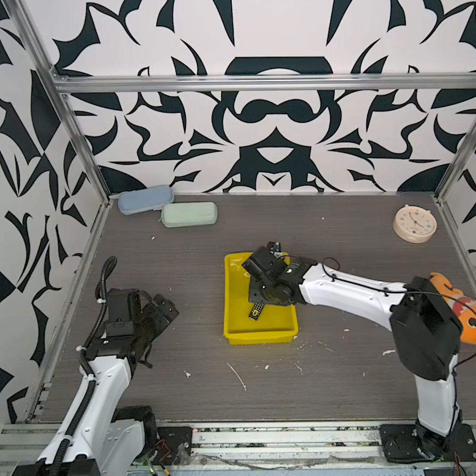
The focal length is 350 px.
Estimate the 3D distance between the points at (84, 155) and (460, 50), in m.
1.10
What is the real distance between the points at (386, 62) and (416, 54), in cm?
7.5
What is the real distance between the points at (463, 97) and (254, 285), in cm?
79.9
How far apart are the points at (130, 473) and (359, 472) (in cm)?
47.1
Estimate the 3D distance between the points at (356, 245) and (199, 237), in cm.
50.1
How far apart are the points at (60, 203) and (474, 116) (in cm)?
123.1
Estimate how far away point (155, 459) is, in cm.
73.0
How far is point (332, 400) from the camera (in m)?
0.82
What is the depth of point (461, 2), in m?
0.82
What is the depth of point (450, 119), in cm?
105.2
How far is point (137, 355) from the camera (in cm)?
62.9
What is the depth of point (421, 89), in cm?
98.6
